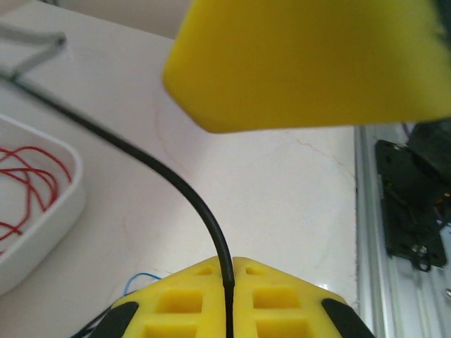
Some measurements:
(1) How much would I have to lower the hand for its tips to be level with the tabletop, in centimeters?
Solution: 19.7 centimetres.
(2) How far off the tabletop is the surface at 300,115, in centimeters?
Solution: 26.6 centimetres.
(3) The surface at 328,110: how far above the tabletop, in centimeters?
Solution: 26.8 centimetres.
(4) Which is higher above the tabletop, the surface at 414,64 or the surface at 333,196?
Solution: The surface at 414,64.
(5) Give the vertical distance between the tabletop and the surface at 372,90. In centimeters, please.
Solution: 27.3 centimetres.
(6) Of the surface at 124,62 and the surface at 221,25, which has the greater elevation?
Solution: The surface at 221,25.
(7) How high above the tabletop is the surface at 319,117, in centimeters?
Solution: 26.7 centimetres.
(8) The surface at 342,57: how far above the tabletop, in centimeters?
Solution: 27.5 centimetres.
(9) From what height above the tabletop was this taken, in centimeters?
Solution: 29.1 centimetres.
